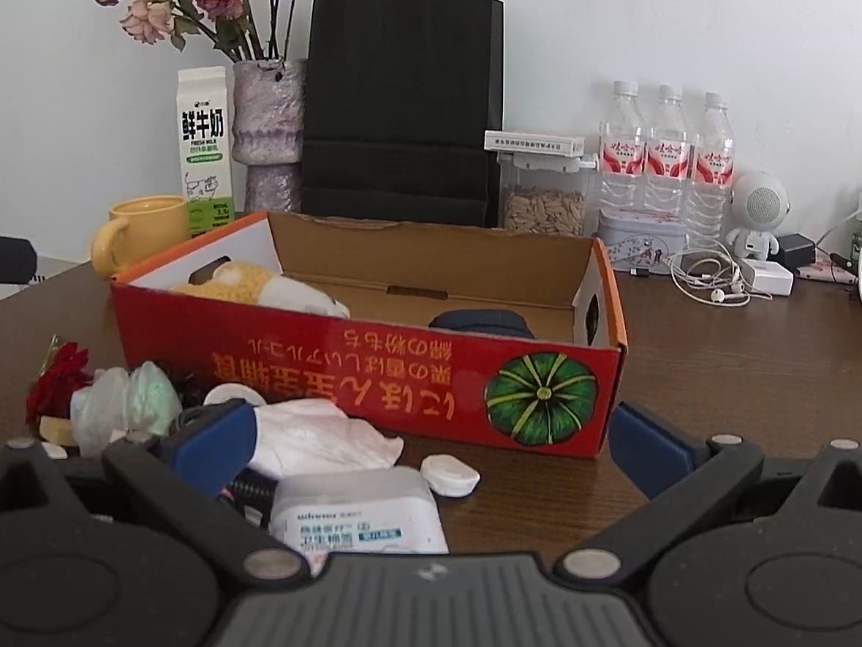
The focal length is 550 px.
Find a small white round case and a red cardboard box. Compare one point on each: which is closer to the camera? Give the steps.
Small white round case: pixel (450, 476), depth ≈ 25.4 cm
Red cardboard box: pixel (361, 378), depth ≈ 29.8 cm
Compare the depths: 25.4 < 29.8
Closer: small white round case
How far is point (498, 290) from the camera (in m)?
0.504
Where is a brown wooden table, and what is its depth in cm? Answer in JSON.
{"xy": [763, 356], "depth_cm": 40.5}
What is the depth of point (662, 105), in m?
0.652
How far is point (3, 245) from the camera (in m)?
0.163
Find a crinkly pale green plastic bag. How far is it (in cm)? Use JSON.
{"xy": [131, 403], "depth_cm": 23.3}
